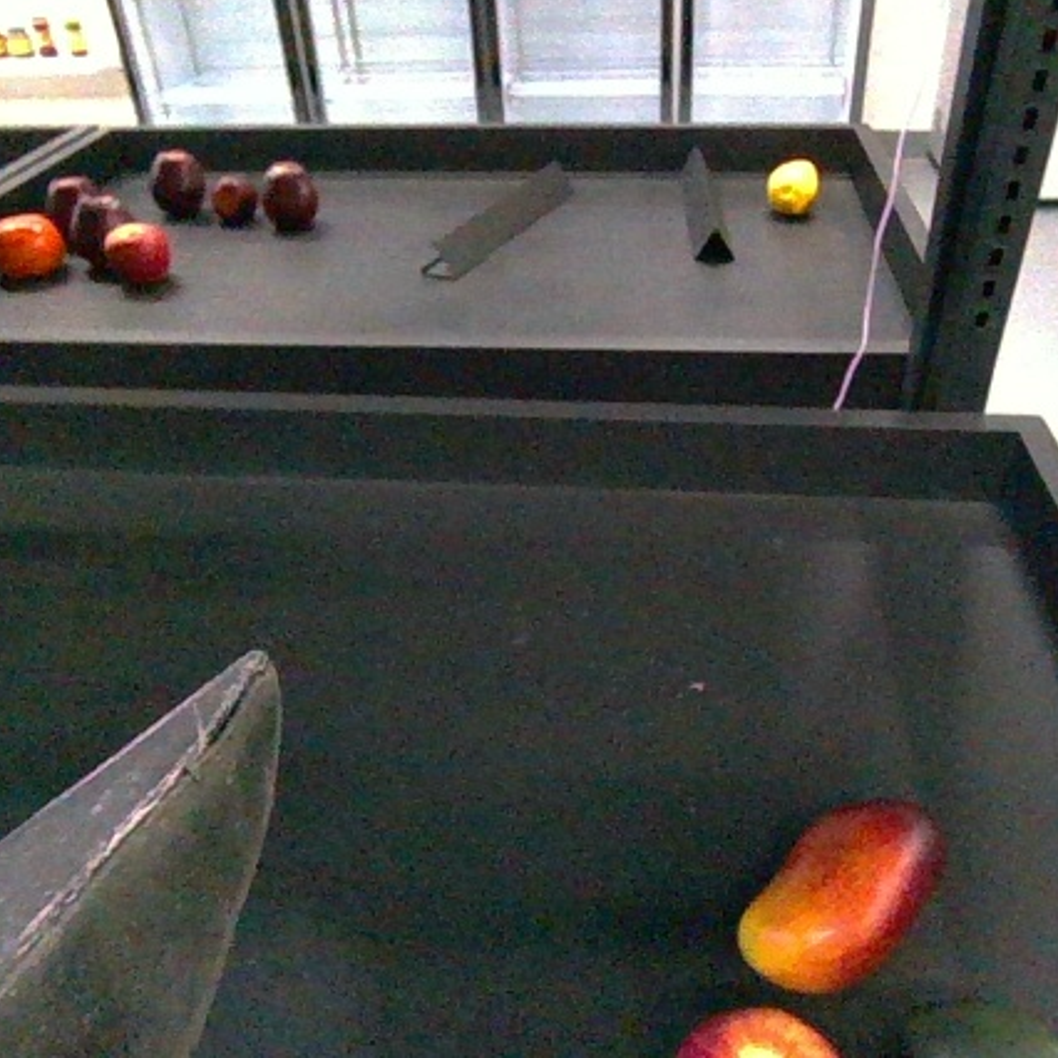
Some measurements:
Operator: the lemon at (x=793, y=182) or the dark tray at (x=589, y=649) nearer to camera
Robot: The dark tray.
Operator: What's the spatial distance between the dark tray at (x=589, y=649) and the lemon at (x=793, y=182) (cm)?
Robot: Approximately 85.5 cm.
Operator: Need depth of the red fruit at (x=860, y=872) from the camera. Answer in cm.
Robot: Approximately 46.8 cm.
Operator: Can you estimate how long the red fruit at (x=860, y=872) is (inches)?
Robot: Approximately 4.5 in.
